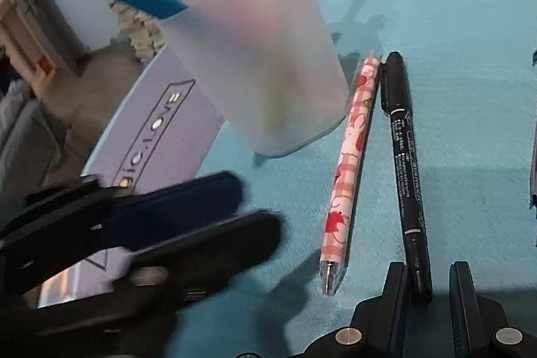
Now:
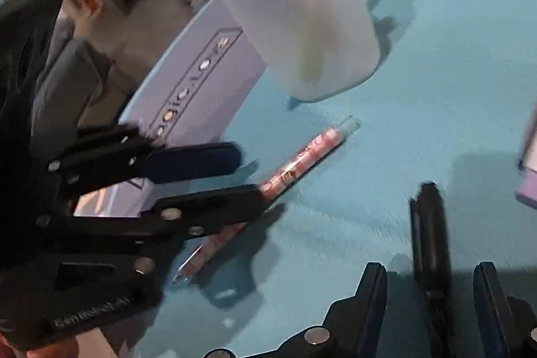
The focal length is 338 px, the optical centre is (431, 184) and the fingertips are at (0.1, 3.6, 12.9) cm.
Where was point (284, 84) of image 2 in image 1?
[247, 139]
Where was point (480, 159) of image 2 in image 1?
[485, 201]
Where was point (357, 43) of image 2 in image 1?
[325, 84]
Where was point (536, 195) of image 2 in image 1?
out of view
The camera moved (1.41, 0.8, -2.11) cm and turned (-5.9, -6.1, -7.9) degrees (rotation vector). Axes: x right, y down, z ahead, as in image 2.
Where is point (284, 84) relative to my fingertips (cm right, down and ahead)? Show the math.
Match in image 1: (247, 139)
Lens distortion: too large to triangulate
Depth ≈ 17.9 cm
Right of the camera ≈ -8.6 cm
Down from the camera ≈ -5.9 cm
From the fingertips = (right, down, depth) - fingertips = (-8.6, -5.9, 17.9) - (0.1, 3.6, 12.9) = (-8.7, -9.5, 5.0) cm
Between the fingers? no
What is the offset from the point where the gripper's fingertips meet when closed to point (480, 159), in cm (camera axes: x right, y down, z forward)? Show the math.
Match in image 1: (485, 201)
Lens distortion: small
Without the rotation = (485, 201) rotated by (5.9, 6.1, 7.9) degrees = (522, 176)
Shift in x = 522 - 480 = 42 px
Pixels from centre = 522 - 431 = 91 px
Depth = (focal length * move right - pixels from centre * move ahead) / shift = (338 * 1.41 - 91 * (-2.11)) / 42 = (476.58 - (-192.01)) / 42 = 668.59 / 42 = 15.9 cm
Right of the camera = (x - centre x) * depth / focal length = (480 - 431) * 15.9 / 338 = 2.3 cm
Down from the camera = (y - centre y) * depth / focal length = (159 - 184) * 15.9 / 338 = -1.2 cm
From the fingertips = (right, down, depth) - fingertips = (2.3, -1.2, 15.9) - (0.1, 3.6, 12.9) = (2.2, -4.8, 3.0) cm
Between the fingers? no
